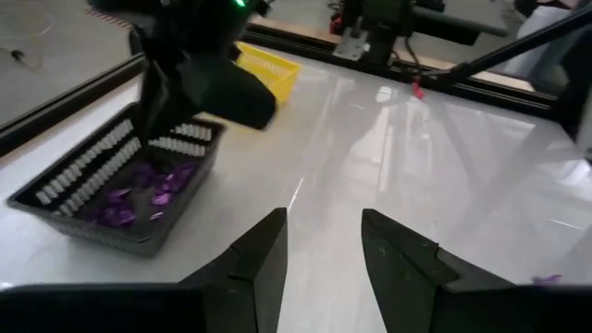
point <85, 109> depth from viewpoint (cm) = 39.4
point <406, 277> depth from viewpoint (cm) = 7.2
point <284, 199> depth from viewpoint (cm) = 32.8
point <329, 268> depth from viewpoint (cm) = 27.4
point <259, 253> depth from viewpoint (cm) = 7.0
